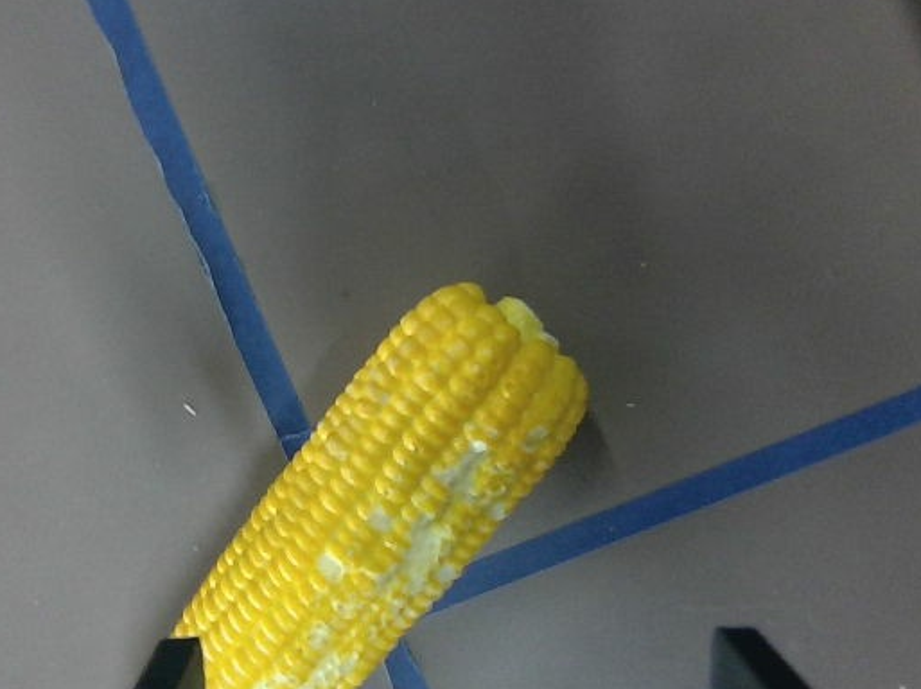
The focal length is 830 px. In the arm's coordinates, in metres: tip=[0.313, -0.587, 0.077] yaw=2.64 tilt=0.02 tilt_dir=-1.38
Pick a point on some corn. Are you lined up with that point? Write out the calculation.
Corn: pixel (464, 404)
Spot straight below the gripper: (442, 578)
Error right in the picture ≈ 0.005 m
Error up in the picture ≈ 0.043 m
Picture right, in the arm's axes = (cos(yaw), sin(yaw)) = (cos(2.64), sin(2.64)) = (-0.877, 0.481)
Picture up, in the arm's axes = (-sin(yaw), cos(yaw)) = (-0.481, -0.877)
Move = error right × picture right + error up × picture up = 0.005 × (-0.877, 0.481) + 0.043 × (-0.481, -0.877) = (-0.025, -0.035) m
Goal = tip + move = (0.313, -0.587) + (-0.025, -0.035) = (0.288, -0.622) m
Distance to move = √((-0.025)² + (-0.035)²) = 0.043 m
Lined up (within 0.02 m)? 0.043 ≥ 0.02, so no
